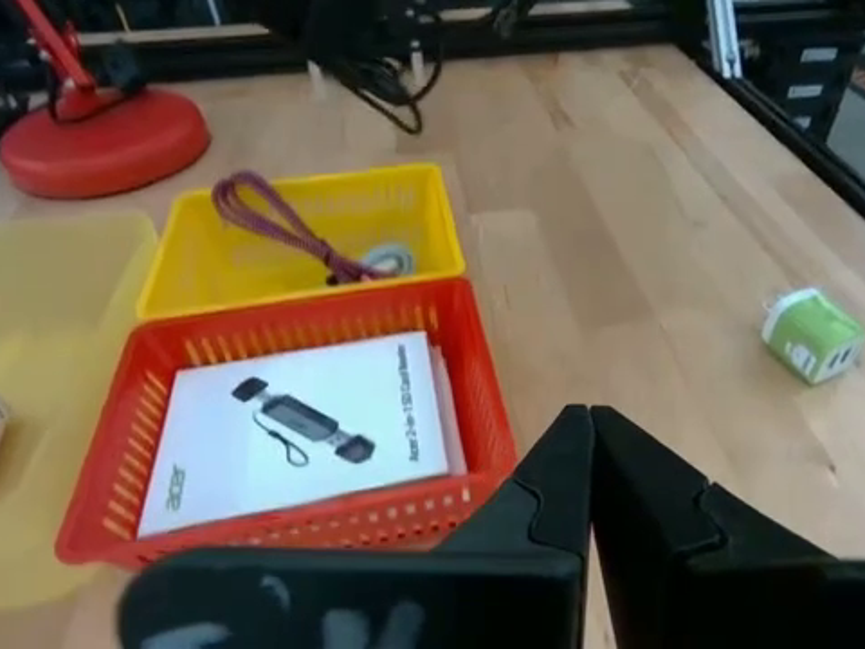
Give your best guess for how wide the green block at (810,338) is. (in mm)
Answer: 51 mm
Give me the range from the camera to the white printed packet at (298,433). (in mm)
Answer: 240 mm
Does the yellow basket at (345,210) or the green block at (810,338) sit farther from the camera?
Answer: the yellow basket
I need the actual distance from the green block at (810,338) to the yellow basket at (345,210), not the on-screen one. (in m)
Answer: 0.276 m
